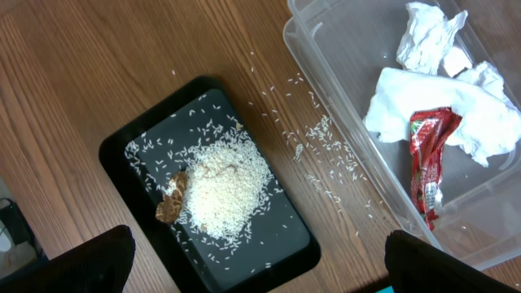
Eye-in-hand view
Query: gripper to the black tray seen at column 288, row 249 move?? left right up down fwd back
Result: 3.7 cm to the right; 21.1 cm down; 19.2 cm forward.
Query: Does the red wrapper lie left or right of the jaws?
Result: Right.
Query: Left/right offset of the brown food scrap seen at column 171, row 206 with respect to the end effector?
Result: 11.9 cm to the left.
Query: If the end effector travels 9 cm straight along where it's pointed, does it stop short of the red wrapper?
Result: Yep.
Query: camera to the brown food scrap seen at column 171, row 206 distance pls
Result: 34.8 cm.
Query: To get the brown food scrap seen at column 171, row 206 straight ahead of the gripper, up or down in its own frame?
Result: Down.
